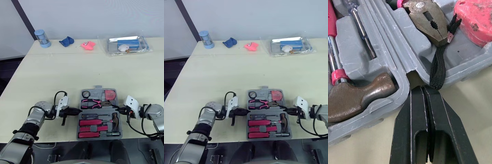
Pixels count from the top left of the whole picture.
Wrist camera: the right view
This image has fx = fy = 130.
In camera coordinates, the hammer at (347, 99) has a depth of 9 cm.
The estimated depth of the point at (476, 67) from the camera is 9 cm.
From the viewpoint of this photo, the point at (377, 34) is 11 cm away.
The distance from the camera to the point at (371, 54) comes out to 11 cm.
